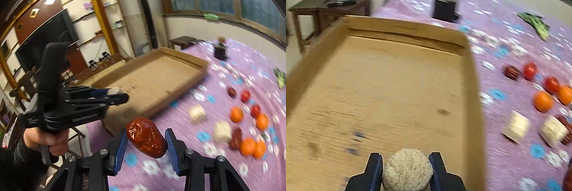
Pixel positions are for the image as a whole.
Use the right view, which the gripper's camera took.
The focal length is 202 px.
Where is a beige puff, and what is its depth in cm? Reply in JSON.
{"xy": [408, 179], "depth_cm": 9.6}
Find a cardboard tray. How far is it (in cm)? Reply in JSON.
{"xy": [471, 75], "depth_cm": 24.6}
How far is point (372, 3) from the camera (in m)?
1.452
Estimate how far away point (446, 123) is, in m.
0.221
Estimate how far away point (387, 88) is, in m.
0.245
